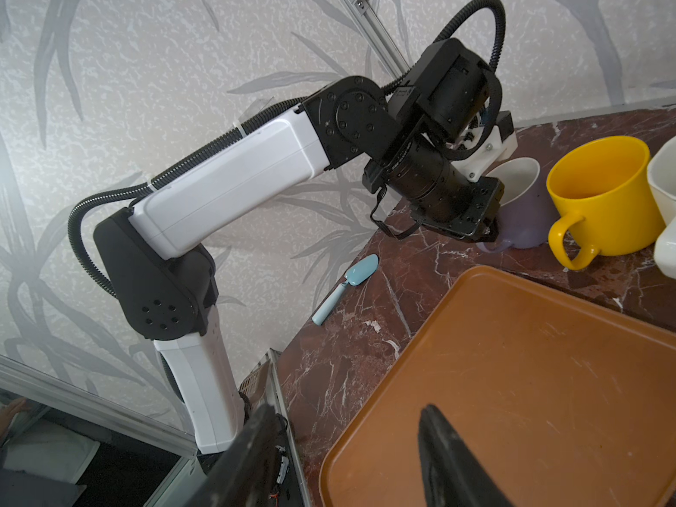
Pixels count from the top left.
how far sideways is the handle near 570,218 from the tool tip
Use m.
0.238 metres to the right or so.
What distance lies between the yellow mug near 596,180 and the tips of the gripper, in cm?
The fingertips are 40.0 centimetres from the yellow mug near 596,180.
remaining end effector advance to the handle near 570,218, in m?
Around 0.217 metres to go.
